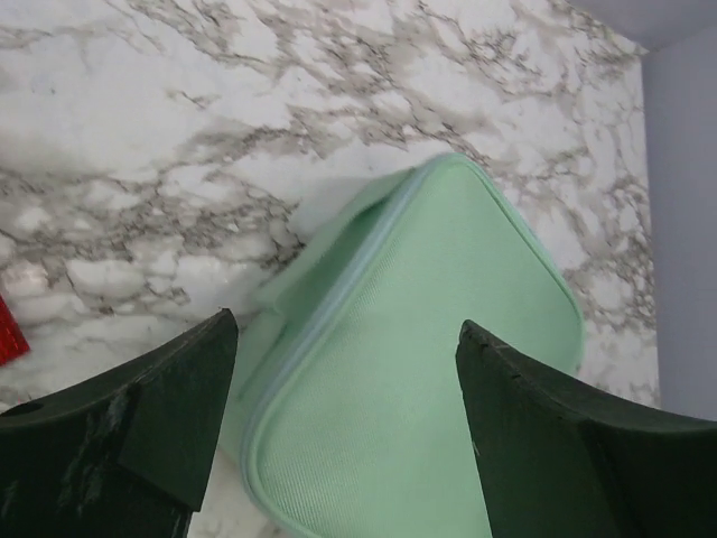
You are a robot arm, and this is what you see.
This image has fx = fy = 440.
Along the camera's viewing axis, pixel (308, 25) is 34.2 cm out.
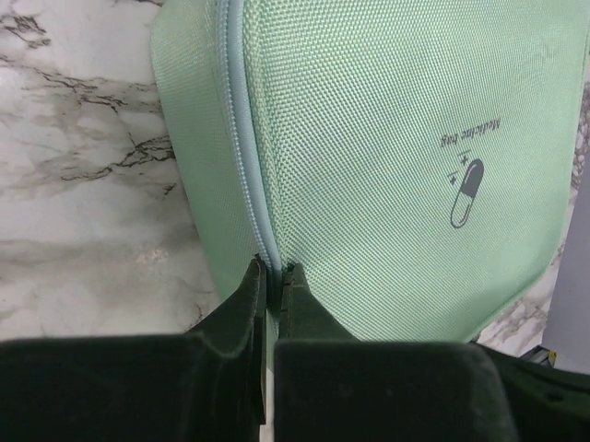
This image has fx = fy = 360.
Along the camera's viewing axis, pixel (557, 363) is 64.9 cm out.
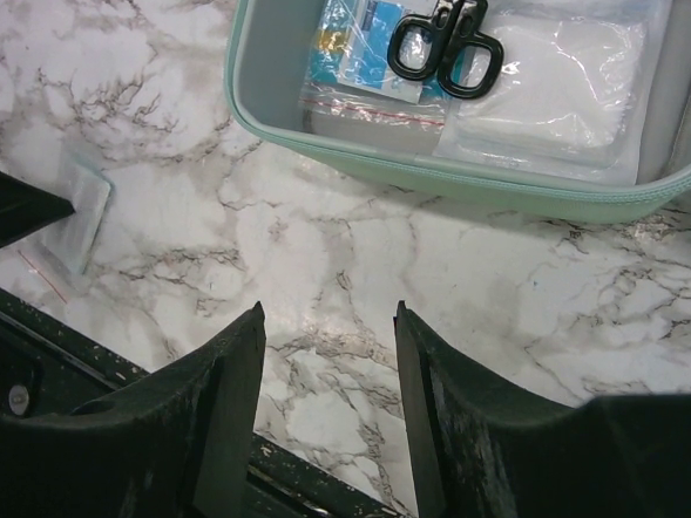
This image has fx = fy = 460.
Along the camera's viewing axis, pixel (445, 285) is 27.0 cm out.
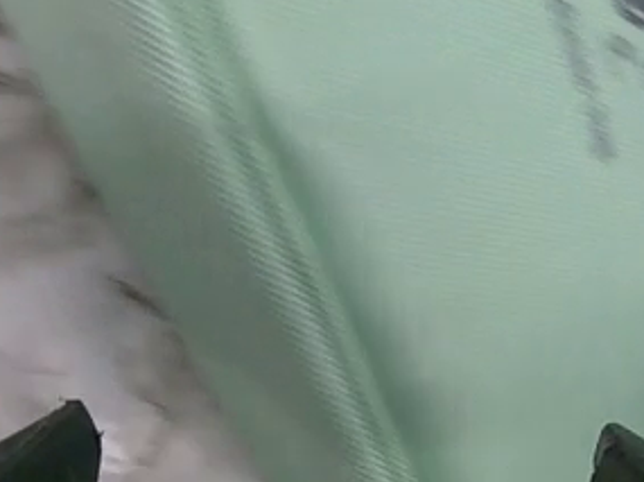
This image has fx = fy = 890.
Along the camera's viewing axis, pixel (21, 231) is 24.4 cm out.
